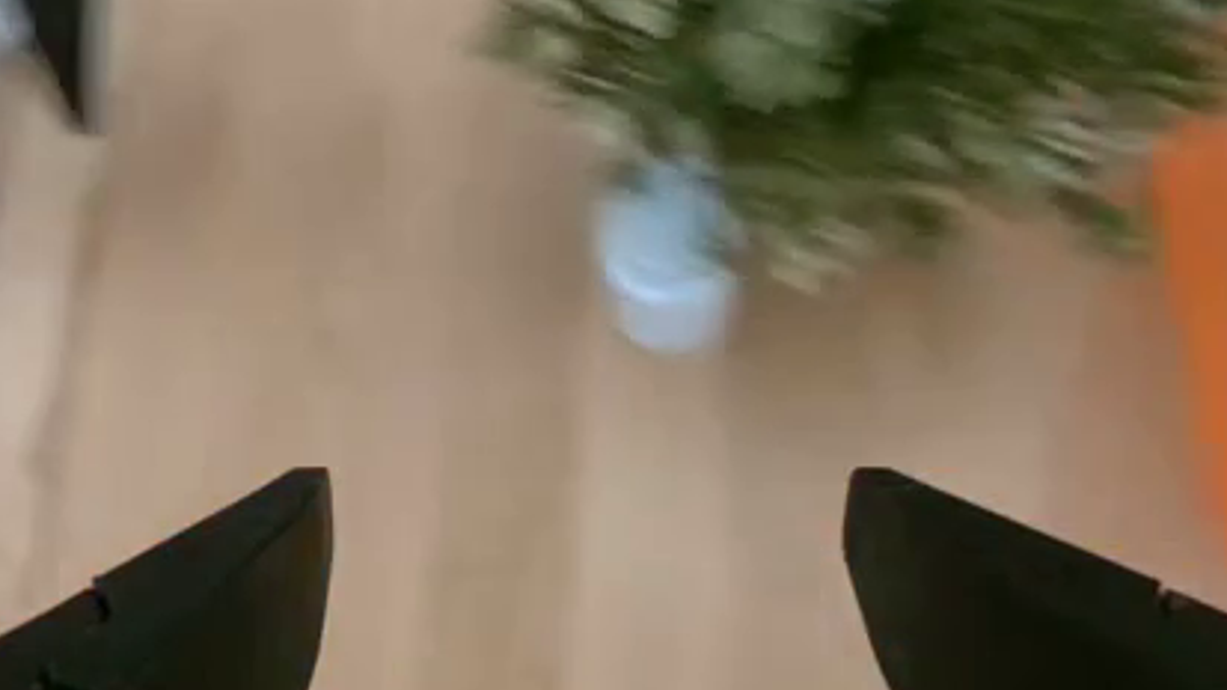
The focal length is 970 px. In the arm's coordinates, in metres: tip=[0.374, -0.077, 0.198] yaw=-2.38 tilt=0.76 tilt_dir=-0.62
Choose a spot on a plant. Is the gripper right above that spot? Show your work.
Plant: at (886, 4)
Spot straight below the gripper: (646, 647)
Offset right in the picture ≈ 0.056 m
Offset up in the picture ≈ 0.102 m
Picture right, in the arm's axes = (cos(yaw), sin(yaw)) = (cos(-2.38), sin(-2.38)) = (-0.724, -0.690)
Picture up, in the arm's axes = (-sin(yaw), cos(yaw)) = (0.690, -0.724)
Move = offset right · picture right + offset up · picture up = 0.056 · (-0.724, -0.690) + 0.102 · (0.690, -0.724) = (0.030, -0.112) m
New position = tip + move = (0.374, -0.077) + (0.030, -0.112) = (0.404, -0.189) m
Distance to move = √(0.030² + (-0.112)²) = 0.116 m
Lined up (within 0.02 m)? 0.116 ≥ 0.02, so no
